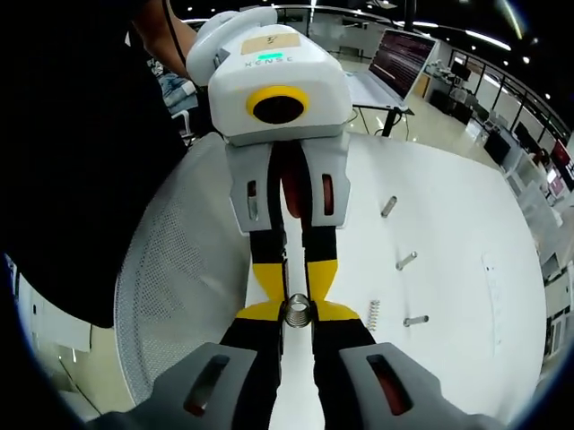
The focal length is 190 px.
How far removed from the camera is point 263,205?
0.397 feet

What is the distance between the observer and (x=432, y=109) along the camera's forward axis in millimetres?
2925

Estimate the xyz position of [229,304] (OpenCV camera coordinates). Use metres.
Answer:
(-0.128, 0.168, 0.331)

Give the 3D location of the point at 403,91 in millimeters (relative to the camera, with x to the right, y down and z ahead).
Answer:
(295, -345, 367)

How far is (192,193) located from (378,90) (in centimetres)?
58.3

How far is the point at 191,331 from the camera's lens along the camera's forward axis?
0.231 m

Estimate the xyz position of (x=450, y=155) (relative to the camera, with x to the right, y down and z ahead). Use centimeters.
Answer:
(62.6, -25.4, 53.7)

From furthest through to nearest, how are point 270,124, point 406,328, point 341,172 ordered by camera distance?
1. point 406,328
2. point 341,172
3. point 270,124

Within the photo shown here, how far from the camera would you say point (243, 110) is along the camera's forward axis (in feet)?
0.247

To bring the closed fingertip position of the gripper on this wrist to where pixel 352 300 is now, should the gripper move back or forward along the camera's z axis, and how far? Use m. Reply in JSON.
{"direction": "forward", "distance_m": 0.153}

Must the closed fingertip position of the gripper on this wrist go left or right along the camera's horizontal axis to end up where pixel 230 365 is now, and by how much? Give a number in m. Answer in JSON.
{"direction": "left", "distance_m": 0.025}

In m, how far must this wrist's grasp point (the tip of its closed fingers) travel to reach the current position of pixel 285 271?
0.027

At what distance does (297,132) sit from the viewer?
101 mm

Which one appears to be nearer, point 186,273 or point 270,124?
point 270,124

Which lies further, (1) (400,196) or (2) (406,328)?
(1) (400,196)

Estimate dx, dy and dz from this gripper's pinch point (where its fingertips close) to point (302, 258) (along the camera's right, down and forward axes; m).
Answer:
(0.010, 0.007, 0.197)

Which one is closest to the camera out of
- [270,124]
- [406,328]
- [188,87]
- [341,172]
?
[270,124]

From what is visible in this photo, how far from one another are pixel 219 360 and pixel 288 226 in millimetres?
310

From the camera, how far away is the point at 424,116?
100.78 inches

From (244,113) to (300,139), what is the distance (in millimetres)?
45

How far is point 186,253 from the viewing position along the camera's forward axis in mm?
263

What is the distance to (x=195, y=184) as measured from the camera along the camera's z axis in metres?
0.268

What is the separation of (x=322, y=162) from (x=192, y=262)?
264 millimetres

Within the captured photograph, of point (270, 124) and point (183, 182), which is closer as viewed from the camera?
point (270, 124)

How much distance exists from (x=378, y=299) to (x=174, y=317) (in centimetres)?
32.6

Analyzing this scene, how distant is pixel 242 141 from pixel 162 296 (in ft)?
0.807

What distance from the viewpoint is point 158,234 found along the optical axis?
8.30 inches
